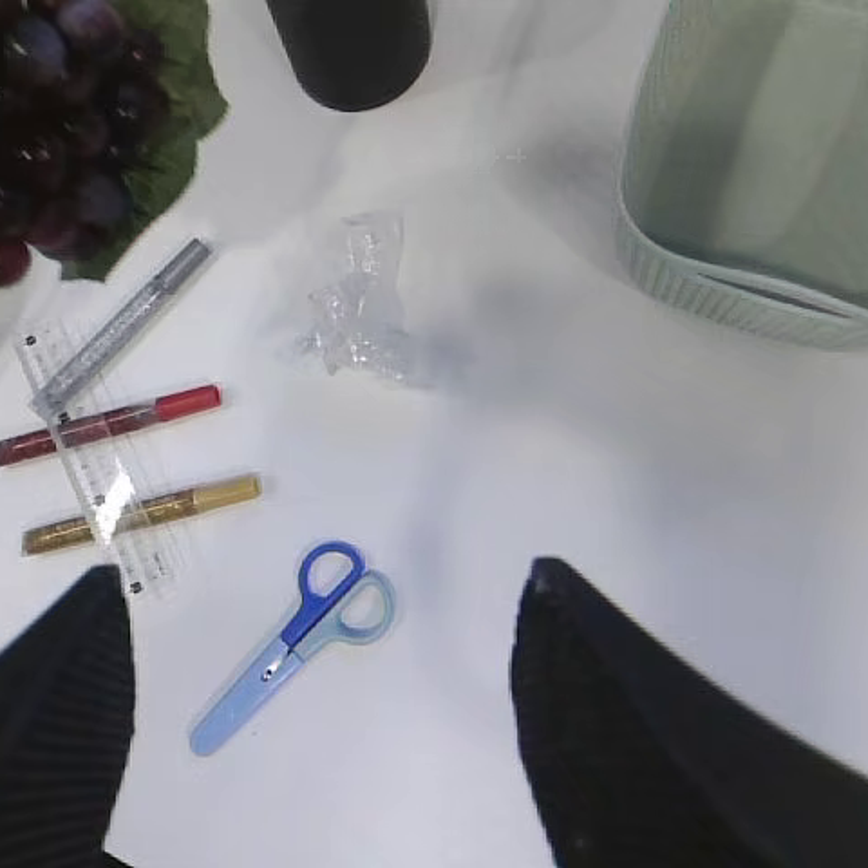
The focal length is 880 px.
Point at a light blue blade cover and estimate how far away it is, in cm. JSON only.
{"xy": [252, 691], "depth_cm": 43.6}
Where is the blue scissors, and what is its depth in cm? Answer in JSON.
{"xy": [319, 624], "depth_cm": 43.5}
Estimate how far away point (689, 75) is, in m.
0.453
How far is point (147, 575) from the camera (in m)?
0.464
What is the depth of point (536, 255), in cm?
46.1
